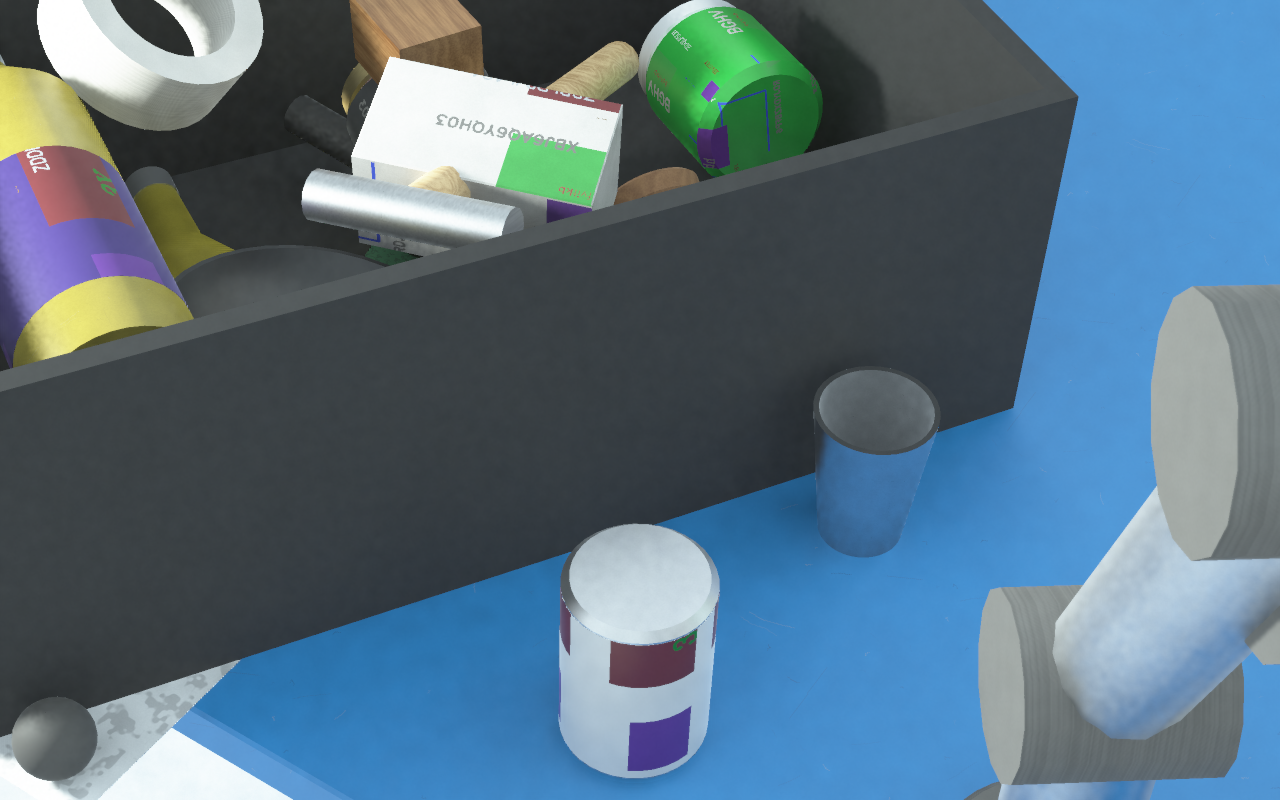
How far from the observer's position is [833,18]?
1.316m

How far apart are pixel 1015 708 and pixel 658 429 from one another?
1.036ft

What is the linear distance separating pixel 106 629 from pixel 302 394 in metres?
0.158

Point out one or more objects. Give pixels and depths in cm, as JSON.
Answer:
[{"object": "hammer", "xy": [442, 188], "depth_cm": 111.1}, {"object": "box", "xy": [490, 143], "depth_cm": 114.0}]

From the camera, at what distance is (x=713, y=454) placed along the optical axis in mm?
1181

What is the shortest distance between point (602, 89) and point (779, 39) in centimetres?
16.4

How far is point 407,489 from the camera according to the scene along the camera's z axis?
43.06 inches

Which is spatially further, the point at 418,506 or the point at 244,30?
the point at 244,30

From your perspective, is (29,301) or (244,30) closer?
(29,301)

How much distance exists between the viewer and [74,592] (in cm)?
104.0

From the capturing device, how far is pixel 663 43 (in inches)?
51.22

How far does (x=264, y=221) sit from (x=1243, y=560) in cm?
80.7

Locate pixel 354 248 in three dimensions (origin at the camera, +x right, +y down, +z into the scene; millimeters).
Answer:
(-174, -92, 1350)

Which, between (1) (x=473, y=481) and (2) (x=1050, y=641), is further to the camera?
(1) (x=473, y=481)

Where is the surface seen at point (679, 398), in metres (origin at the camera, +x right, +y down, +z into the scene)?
(0.020, -0.001, 1.139)

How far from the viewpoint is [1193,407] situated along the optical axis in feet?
2.153

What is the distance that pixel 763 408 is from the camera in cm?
117.4

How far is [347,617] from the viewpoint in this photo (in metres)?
1.137
